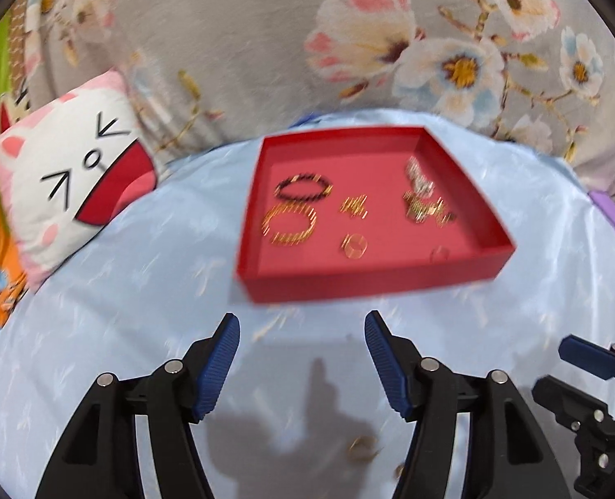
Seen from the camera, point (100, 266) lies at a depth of 10.7 in.
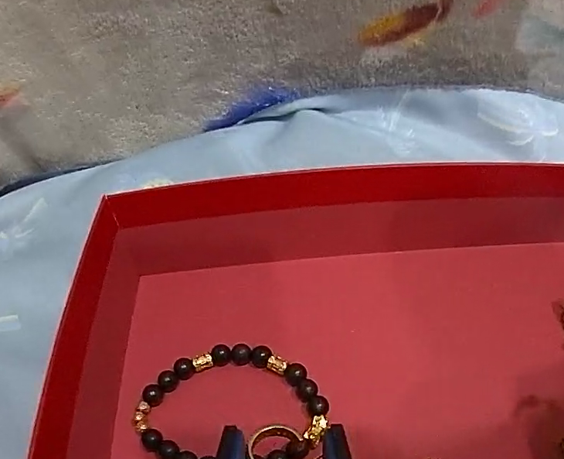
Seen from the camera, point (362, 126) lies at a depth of 10.4 in.
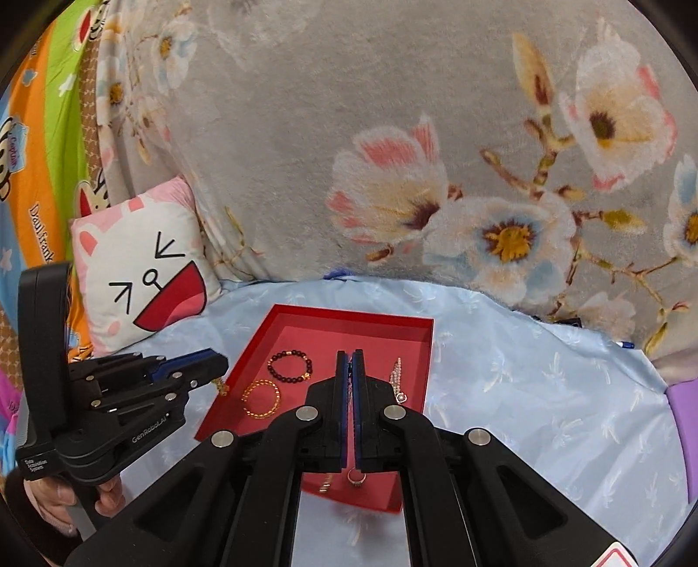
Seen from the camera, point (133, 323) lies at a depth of 17.0 in.
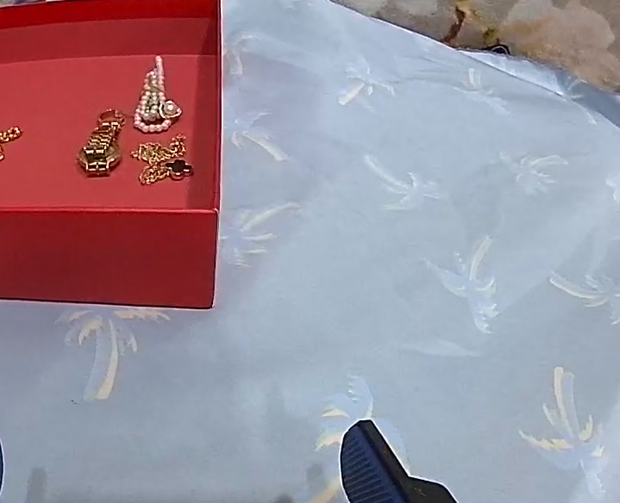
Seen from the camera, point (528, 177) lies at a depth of 11.8 in.
